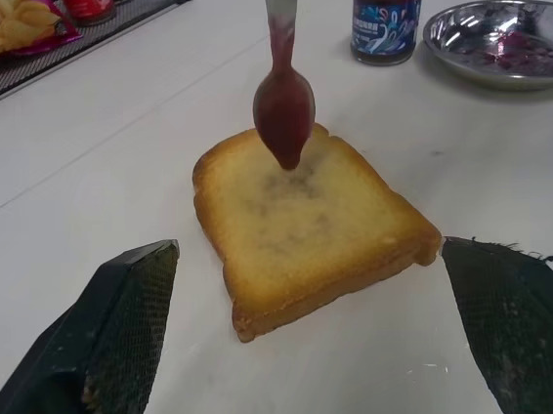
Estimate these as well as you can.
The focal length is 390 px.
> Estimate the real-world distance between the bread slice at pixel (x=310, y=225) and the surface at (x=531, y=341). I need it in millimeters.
139
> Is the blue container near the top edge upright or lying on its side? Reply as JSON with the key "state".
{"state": "upright"}
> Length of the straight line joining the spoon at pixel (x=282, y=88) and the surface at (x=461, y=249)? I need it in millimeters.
100
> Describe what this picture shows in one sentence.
A spoon coated in something dark red is held over a thick slice of toasted bread on a white surface, with dark gripper fingers on either side and a few containers behind.
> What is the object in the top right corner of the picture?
a shiny metal bowl
